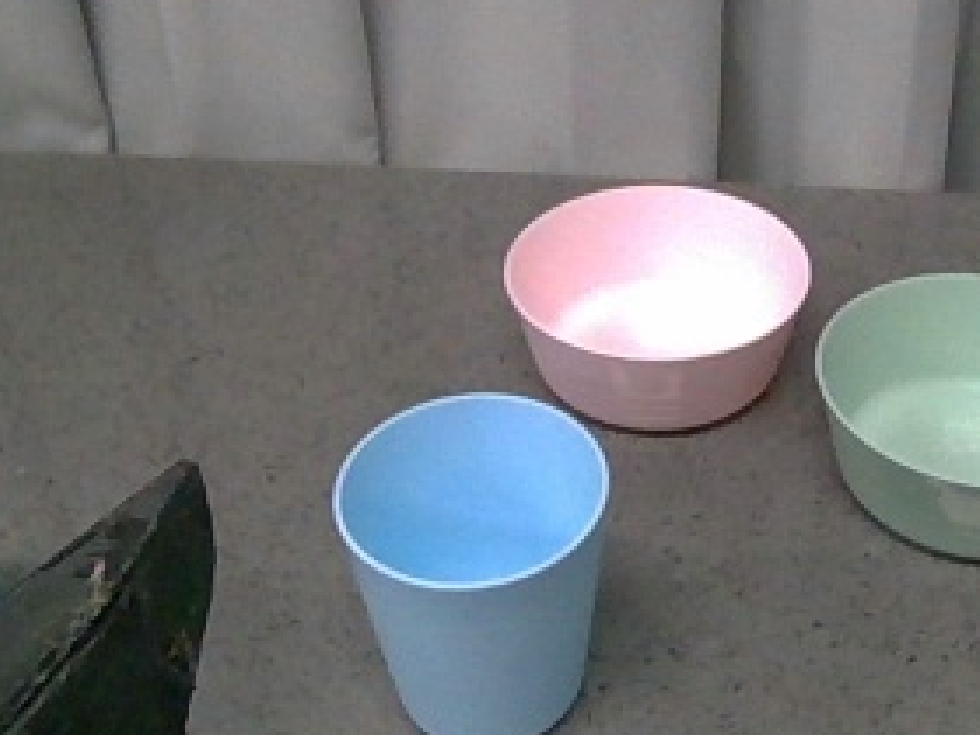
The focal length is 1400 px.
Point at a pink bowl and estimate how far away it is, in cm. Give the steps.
Location: (652, 292)
Edge pixels: (516, 308), (799, 308)
Size in pixels = 799 − 516 = 283 px
Real size ≈ 11.4 cm
Depth = focal length × real size / size in pixels = 1400 × 11.4 / 283 = 56.4 cm
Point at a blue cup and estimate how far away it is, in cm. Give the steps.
Location: (474, 502)
Edge pixels: (441, 401), (550, 726)
Size in pixels = √((550 − 441)² + (726 − 401)²) = 343 px
Real size ≈ 10.1 cm
Depth = focal length × real size / size in pixels = 1400 × 10.1 / 343 = 41.2 cm
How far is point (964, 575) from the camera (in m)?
0.472
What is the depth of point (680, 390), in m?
0.514
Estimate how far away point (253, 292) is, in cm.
61.9
